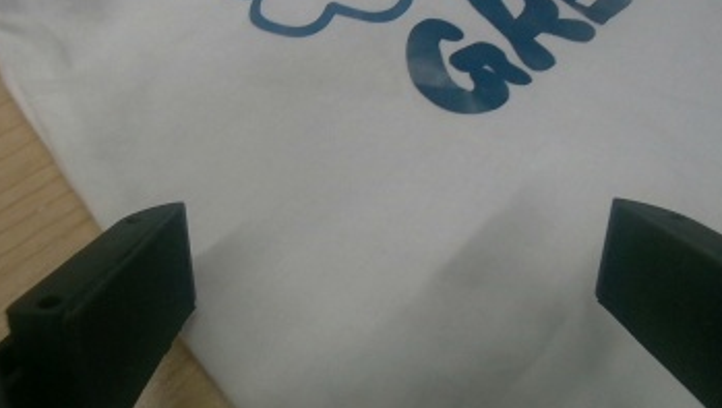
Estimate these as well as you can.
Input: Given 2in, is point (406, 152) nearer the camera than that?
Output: No.
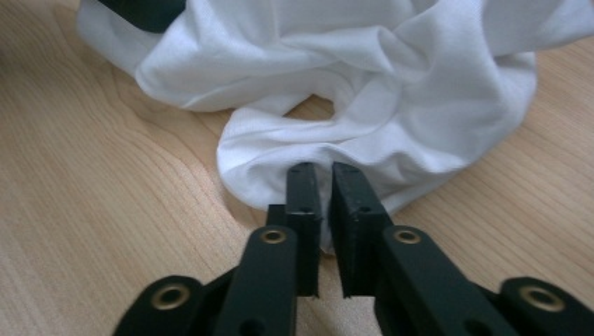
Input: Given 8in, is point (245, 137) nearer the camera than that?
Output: Yes.
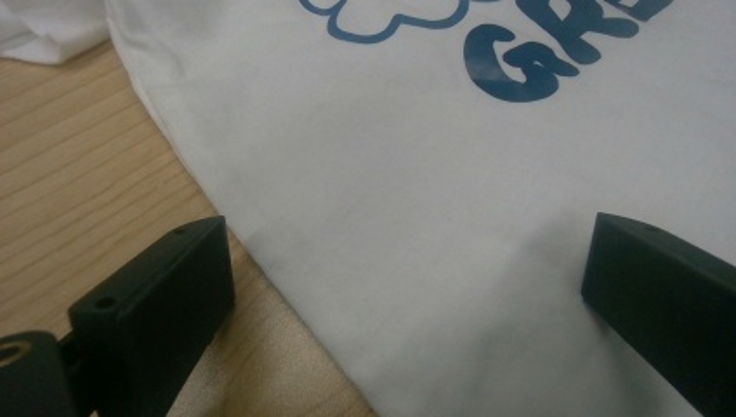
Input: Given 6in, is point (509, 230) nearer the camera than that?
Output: Yes.
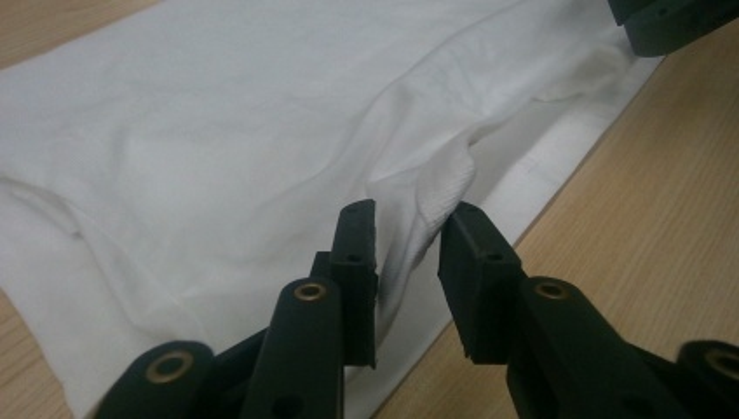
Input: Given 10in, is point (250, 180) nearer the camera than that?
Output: Yes.
